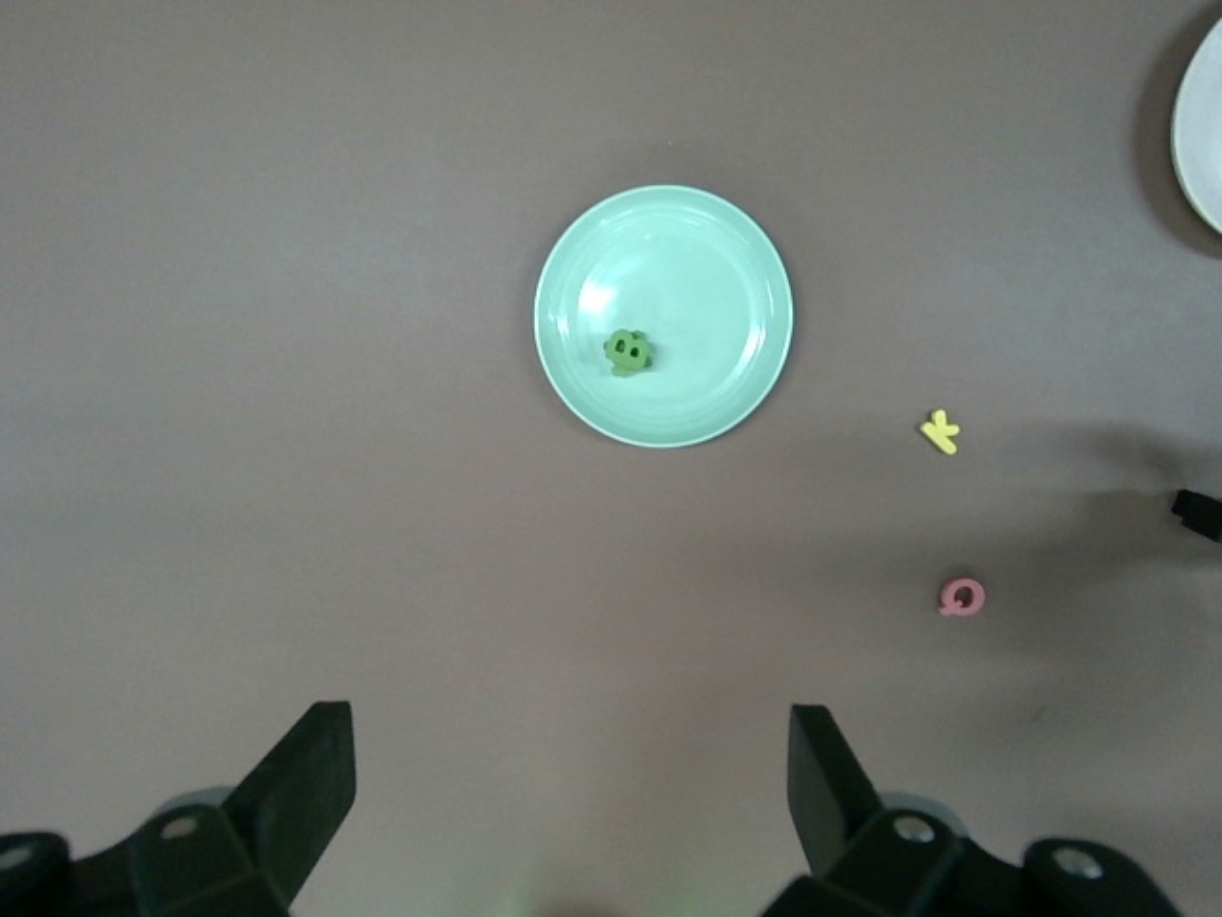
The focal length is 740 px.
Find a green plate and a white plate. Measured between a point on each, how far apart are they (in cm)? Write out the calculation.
Green plate: pixel (663, 262), depth ≈ 58.5 cm
White plate: pixel (1190, 151), depth ≈ 54.4 cm
Offset in the image plane ≈ 39.4 cm
Depth offset = 58.5 − 54.4 = 4.1 cm
Total distance = √(offset in the image plane² + depth offset²) = √(39.4² + 4.1²) = 39.6 cm
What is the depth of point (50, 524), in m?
0.65
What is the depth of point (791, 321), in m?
0.56
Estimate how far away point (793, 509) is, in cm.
61.8
